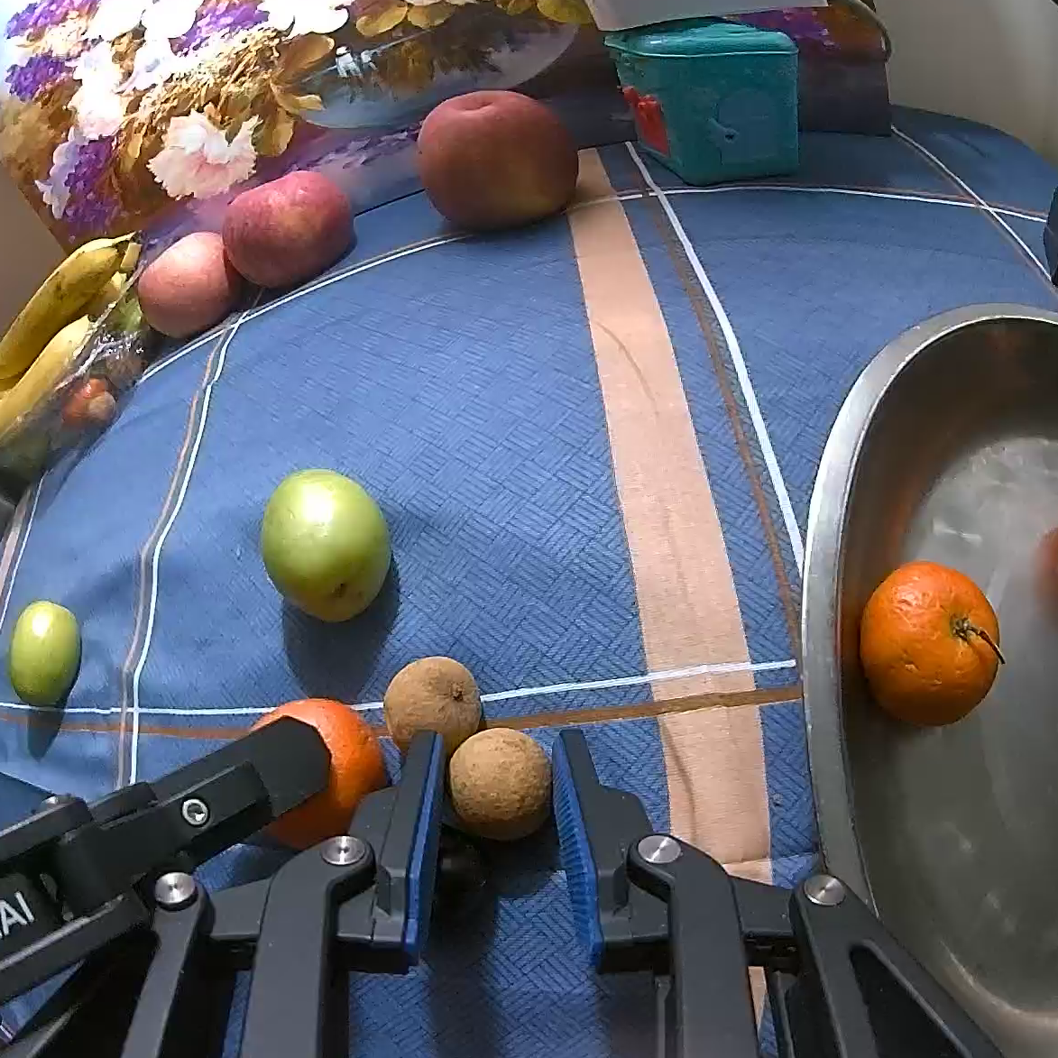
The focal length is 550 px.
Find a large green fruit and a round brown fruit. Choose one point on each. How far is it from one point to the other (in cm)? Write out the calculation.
Large green fruit: at (326, 536), depth: about 14.3 cm
Round brown fruit: at (431, 694), depth: about 13.0 cm
Offset across the image: about 5.0 cm
Depth offset = 14.3 - 13.0 = 1.3 cm
Total distance = sqrt(offset across the image^2 + depth offset^2) = sqrt(5.0^2 + 1.3^2) = 5.2 cm
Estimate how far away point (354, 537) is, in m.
0.145
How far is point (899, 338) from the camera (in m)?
0.106
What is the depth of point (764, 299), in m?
0.158
